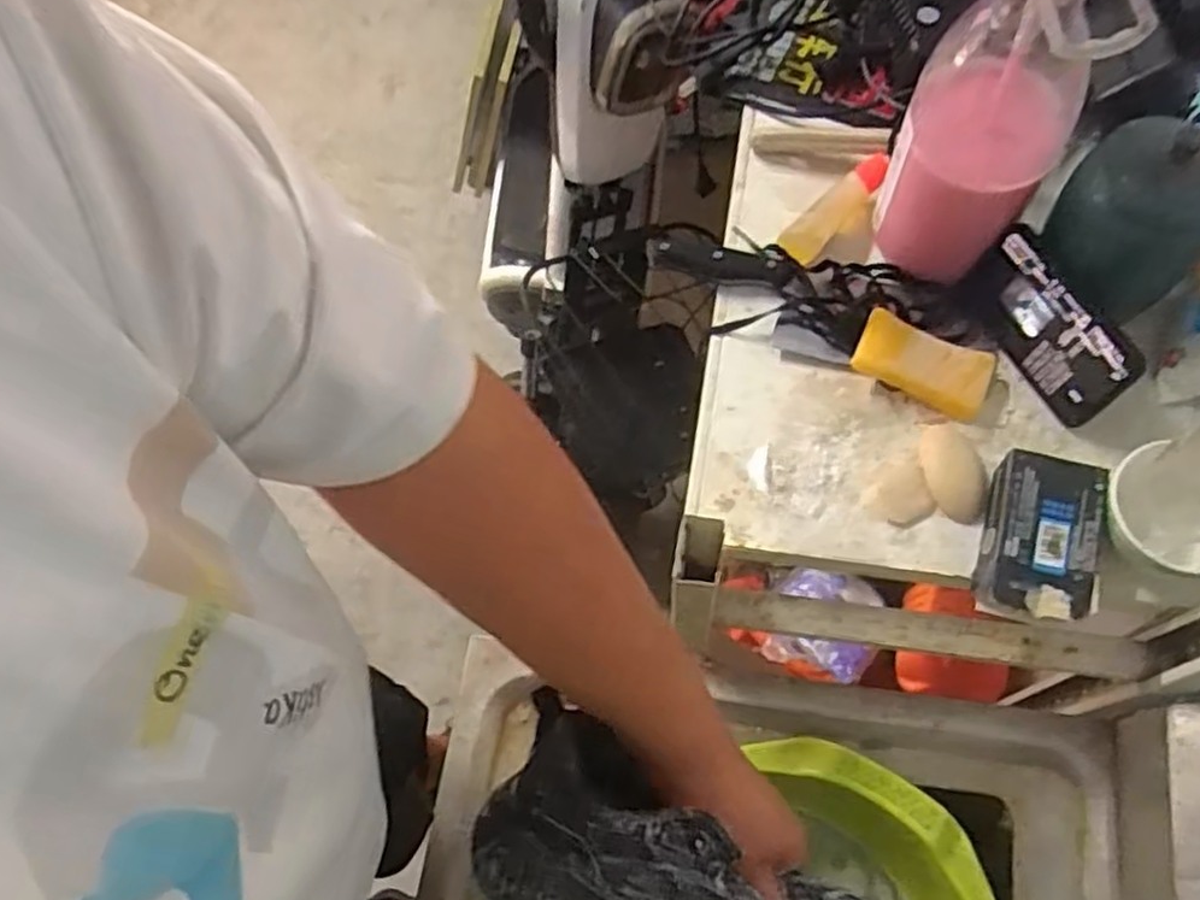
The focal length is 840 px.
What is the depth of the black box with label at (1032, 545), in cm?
60.9
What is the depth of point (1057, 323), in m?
0.632
